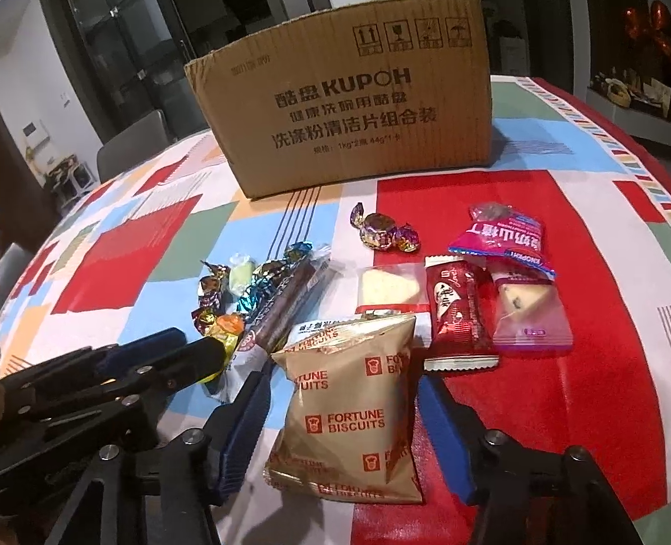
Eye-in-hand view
What's the depth of the red packet at (456, 315) in this frame? approx. 13.1 cm
What's the depth of the point at (444, 156) in this frame? approx. 23.5 cm
What's the depth of the wafer pack at (389, 290) in this frame? approx. 16.3 cm
What's the depth of the purple candy at (379, 230) in this frame? approx. 19.0 cm
What's the depth of the pink bag at (504, 240) in this frame? approx. 14.2 cm
What's the depth of the point at (348, 206) in this frame? approx. 24.1 cm
Which is further off, the point at (584, 298) or the point at (120, 258)? the point at (120, 258)
